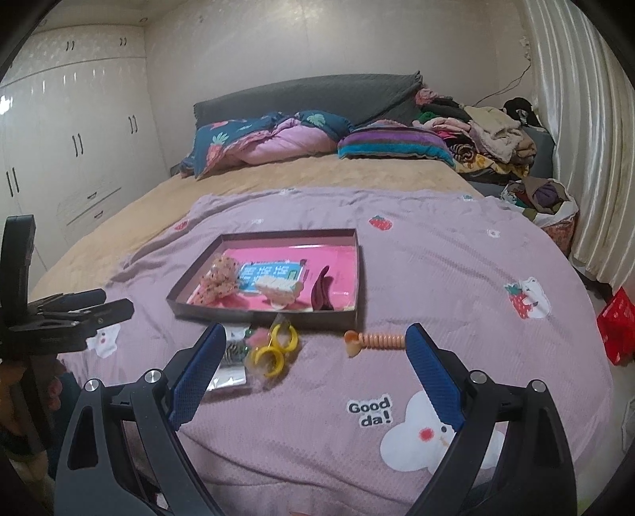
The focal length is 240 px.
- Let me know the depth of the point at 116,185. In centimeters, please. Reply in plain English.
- The z-distance from the camera to the point at 116,185 is 178 centimeters.
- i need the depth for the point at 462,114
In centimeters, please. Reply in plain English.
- The range from the camera to the point at 462,114 is 135 centimeters.
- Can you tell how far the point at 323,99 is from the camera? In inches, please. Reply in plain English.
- From where the picture was taken, the point at 323,99 is about 70 inches away.
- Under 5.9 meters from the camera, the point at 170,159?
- yes
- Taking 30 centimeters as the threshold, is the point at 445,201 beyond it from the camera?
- yes
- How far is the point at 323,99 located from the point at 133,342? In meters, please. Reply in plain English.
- A straight line from the point at 323,99 to the point at 133,342 would be 2.15 meters long.
